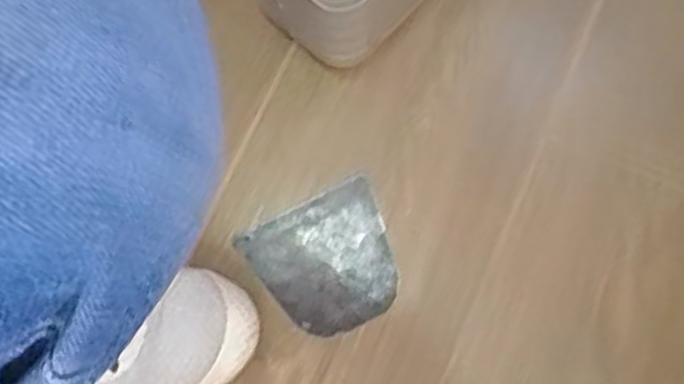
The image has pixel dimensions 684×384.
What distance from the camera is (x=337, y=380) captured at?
1.678 ft

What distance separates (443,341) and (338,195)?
0.129 metres

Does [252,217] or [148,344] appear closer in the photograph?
[148,344]

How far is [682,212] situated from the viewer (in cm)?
53.5

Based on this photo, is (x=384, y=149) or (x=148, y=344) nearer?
(x=148, y=344)

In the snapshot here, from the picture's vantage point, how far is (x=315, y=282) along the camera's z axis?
20.64 inches

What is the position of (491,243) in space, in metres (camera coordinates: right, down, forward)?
(0.108, 0.038, 0.529)

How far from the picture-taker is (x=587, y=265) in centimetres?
51.9

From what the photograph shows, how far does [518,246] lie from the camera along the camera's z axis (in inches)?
20.74

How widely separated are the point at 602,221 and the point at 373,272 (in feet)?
0.558

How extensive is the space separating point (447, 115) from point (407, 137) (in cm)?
3.5

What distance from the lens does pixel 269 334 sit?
0.515 m

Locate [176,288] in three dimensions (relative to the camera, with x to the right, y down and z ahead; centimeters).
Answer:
(-10.8, 6.3, 47.4)

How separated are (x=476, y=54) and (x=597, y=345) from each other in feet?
0.759

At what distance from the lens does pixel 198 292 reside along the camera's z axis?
0.474 m

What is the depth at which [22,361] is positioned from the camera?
145 millimetres

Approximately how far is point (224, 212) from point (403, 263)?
0.136m

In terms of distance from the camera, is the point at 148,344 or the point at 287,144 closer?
the point at 148,344

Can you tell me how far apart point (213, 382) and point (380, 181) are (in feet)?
0.609

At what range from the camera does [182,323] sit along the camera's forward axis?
0.468 meters

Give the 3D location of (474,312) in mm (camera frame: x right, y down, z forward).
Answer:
(95, 86, 524)
